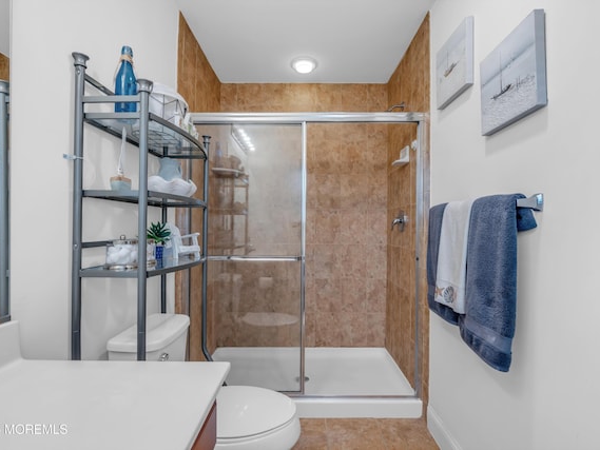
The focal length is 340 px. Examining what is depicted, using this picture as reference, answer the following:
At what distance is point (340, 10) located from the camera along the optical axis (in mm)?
2045

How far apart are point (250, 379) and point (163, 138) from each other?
5.32 ft

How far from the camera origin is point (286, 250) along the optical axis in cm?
224

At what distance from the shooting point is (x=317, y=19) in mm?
2139

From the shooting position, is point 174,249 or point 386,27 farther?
point 386,27

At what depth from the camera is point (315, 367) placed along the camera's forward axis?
8.91 ft

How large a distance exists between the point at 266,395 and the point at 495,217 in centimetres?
120

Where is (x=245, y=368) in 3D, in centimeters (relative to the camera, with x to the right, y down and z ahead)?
(-37, 96, 229)

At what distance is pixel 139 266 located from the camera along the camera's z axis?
1.17 metres

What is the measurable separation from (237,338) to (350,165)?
68.3 inches

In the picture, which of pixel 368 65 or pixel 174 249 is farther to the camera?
pixel 368 65

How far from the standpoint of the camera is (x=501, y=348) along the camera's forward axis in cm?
110

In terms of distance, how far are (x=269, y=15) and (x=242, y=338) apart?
209 cm

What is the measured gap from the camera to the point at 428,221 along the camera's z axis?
6.48ft

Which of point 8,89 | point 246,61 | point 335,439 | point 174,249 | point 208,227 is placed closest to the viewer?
point 8,89

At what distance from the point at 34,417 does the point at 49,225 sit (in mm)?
627

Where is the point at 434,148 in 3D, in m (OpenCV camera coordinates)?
(0.78, -0.44, 1.96)

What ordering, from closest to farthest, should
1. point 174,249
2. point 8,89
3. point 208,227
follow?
point 8,89 → point 174,249 → point 208,227

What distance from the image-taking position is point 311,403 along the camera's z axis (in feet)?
6.93

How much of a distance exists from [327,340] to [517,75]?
249cm

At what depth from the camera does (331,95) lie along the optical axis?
307 centimetres

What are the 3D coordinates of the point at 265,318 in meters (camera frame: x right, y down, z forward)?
(-0.23, 0.63, 2.30)

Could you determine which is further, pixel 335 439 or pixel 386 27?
pixel 386 27
